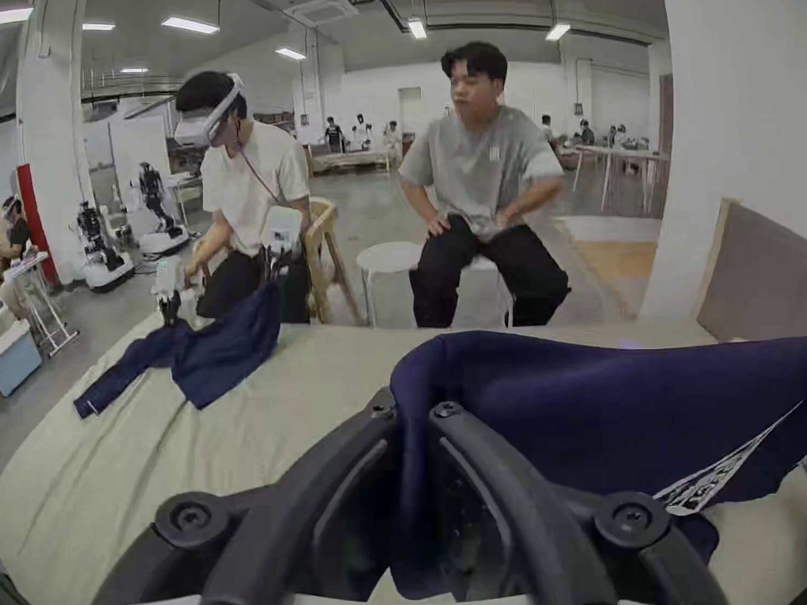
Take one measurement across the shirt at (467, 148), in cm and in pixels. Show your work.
Physical size ≈ 41.3 cm
Edges: (441, 117), (512, 201)
Size in the image = √((512 - 441)² + (201 - 117)²) = 110 px
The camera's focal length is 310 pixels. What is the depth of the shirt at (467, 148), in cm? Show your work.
Depth = focal length × physical size / size in the image = 310 × 41.3 / 110 = 116.4 cm
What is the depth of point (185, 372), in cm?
64.0
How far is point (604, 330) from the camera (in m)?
0.72
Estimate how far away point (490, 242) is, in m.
1.16
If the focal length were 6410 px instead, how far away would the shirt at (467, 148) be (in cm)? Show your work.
Depth = focal length × physical size / size in the image = 6410 × 41.3 / 110 = 2406.7 cm
